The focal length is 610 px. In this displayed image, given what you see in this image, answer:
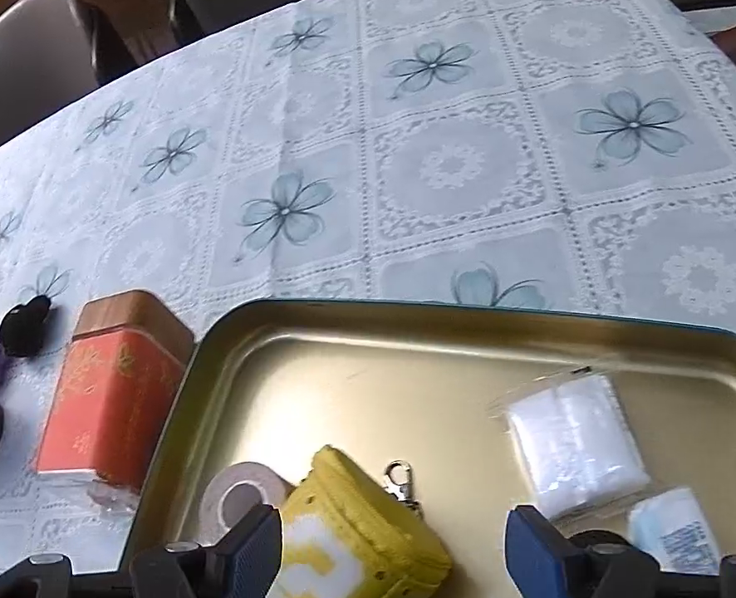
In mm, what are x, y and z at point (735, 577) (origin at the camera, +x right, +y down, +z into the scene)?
(54, 39, 72)

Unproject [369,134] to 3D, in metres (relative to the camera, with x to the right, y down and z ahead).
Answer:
(0.000, -0.125, 0.461)

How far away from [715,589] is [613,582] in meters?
0.02

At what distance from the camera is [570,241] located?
0.34 meters

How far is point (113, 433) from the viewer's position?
300 millimetres

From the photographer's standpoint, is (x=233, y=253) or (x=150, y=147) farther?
(x=150, y=147)

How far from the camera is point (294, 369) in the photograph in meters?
0.35

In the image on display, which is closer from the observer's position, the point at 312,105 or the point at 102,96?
the point at 312,105

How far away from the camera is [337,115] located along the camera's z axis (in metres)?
0.49

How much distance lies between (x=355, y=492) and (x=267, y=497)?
0.261ft

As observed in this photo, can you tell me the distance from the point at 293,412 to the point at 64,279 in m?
0.30

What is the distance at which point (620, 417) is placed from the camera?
24.6 cm

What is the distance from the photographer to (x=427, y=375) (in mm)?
316

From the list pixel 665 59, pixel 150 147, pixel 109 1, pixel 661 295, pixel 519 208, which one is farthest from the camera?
pixel 109 1

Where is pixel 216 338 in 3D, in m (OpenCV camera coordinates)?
(-0.086, 0.021, 0.346)

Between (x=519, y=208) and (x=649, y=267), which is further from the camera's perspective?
(x=519, y=208)

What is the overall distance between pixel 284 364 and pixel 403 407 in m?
0.08

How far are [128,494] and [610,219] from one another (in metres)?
0.31

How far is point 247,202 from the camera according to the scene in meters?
0.46

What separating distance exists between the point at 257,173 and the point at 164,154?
136 millimetres

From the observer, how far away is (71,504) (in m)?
0.36

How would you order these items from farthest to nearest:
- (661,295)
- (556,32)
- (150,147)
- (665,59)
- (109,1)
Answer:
(109,1)
(150,147)
(556,32)
(665,59)
(661,295)

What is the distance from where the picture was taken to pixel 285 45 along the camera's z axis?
1.981 ft
